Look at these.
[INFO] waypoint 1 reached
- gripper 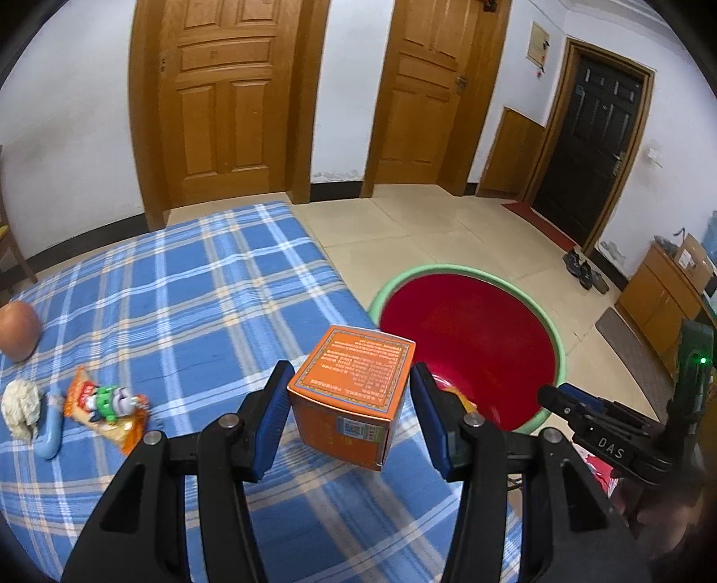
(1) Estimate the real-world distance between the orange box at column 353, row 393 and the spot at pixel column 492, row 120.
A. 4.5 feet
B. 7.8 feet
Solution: B
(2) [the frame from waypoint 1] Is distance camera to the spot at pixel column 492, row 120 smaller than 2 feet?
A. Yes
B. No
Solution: B
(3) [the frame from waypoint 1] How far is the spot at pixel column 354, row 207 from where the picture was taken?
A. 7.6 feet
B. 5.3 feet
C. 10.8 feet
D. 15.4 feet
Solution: B
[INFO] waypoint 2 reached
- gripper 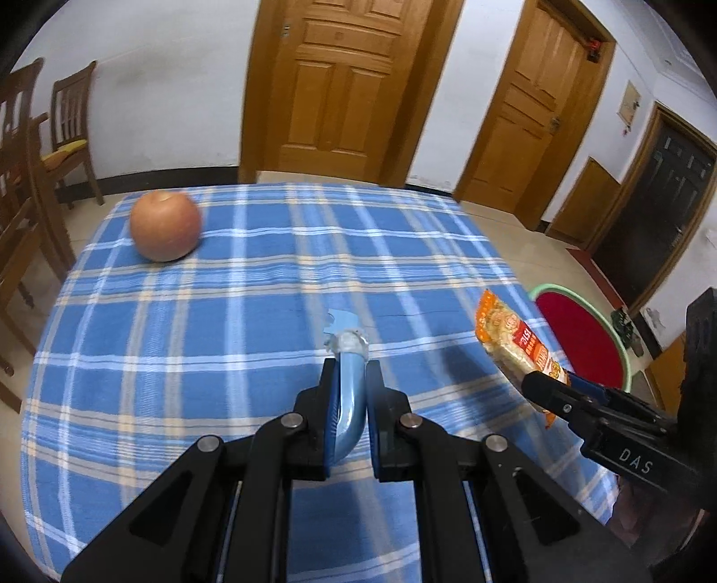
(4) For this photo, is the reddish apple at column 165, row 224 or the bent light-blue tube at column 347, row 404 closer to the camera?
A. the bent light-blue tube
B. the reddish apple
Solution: A
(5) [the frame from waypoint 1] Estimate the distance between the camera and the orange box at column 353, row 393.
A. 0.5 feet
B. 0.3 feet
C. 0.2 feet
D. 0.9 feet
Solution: B
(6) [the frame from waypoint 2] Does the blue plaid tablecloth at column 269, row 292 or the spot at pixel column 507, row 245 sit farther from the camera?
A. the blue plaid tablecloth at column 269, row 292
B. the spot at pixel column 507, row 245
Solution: B
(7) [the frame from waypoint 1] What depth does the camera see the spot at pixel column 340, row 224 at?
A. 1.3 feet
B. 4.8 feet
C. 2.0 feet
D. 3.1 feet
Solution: B
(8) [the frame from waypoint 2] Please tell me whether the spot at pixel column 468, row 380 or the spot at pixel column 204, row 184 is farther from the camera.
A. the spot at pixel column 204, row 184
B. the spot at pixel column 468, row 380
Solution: A
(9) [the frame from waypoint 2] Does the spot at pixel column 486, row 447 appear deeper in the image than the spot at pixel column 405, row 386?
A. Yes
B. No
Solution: B
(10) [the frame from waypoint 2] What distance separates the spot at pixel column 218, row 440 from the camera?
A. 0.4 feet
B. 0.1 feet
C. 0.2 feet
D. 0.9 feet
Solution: C
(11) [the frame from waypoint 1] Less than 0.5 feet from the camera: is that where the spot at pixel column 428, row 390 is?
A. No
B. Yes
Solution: B
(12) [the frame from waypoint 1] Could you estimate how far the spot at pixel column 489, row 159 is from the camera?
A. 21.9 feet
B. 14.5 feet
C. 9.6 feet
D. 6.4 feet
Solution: D
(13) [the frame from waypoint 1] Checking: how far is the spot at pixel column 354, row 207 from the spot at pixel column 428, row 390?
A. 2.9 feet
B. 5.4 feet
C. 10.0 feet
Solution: B
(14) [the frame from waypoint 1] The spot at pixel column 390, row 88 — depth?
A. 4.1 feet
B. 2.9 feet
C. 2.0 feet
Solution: A
